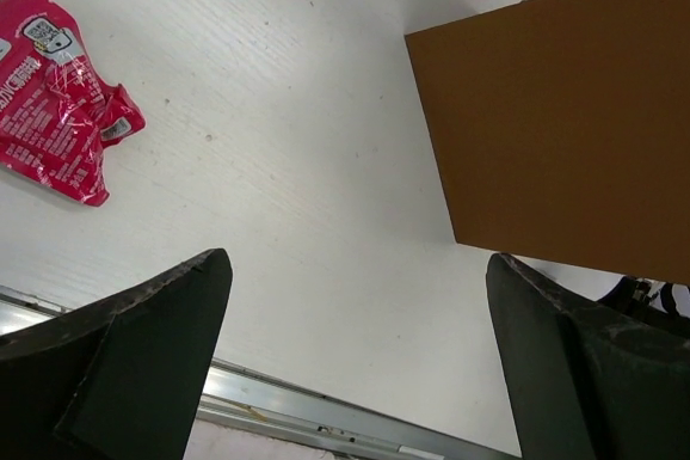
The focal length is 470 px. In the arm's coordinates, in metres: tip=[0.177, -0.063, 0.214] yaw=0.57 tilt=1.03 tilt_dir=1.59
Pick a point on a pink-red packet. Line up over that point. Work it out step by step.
Pink-red packet: pixel (62, 114)
Where the gripper would land: (162, 217)
Error right in the picture ≈ -0.056 m
Error up in the picture ≈ 0.059 m
Picture right, in the arm's axes = (cos(yaw), sin(yaw)) = (cos(0.57), sin(0.57)) = (0.842, 0.540)
Picture up, in the arm's axes = (-sin(yaw), cos(yaw)) = (-0.540, 0.842)
Move = error right * picture right + error up * picture up = -0.056 * (0.842, 0.540) + 0.059 * (-0.540, 0.842) = (-0.079, 0.019) m
New position = tip + move = (0.177, -0.063) + (-0.079, 0.019) = (0.098, -0.044) m
Distance to move = sqrt((-0.079)^2 + 0.019^2) = 0.081 m
Lined up before the move (within 0.02 m)? 0.081 >= 0.02, so no
